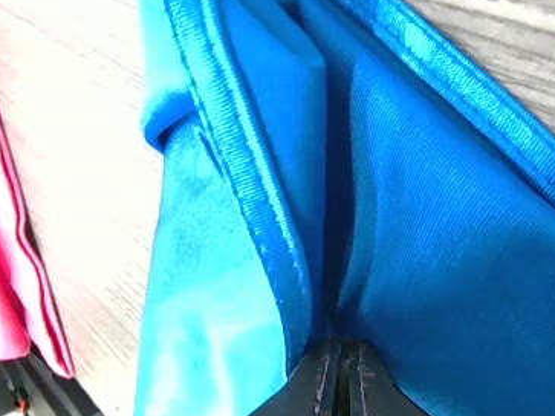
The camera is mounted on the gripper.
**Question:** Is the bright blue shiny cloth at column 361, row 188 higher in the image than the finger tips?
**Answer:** Yes.

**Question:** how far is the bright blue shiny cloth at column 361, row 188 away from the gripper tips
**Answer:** Around 0.046 m.

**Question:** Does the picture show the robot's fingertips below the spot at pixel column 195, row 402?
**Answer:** No.

